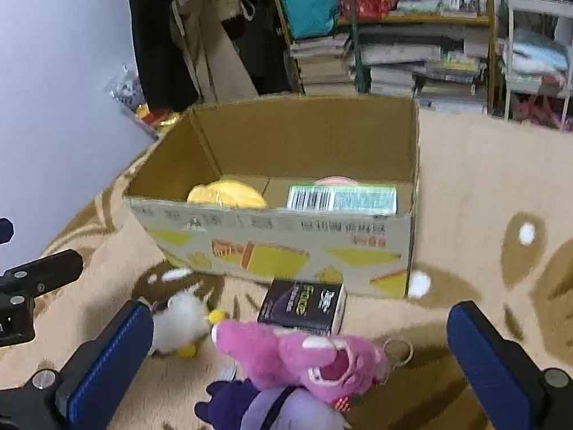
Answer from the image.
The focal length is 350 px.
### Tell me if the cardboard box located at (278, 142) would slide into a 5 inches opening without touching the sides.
no

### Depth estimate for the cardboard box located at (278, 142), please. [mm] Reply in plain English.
The camera is separated from the cardboard box located at (278, 142) by 371 millimeters.

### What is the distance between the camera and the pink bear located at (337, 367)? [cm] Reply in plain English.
In camera coordinates, the pink bear located at (337, 367) has a depth of 20.3 centimeters.

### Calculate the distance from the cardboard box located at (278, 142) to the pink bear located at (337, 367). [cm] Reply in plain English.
A string stretched from the cardboard box located at (278, 142) to the pink bear located at (337, 367) would measure 24.2 centimeters.

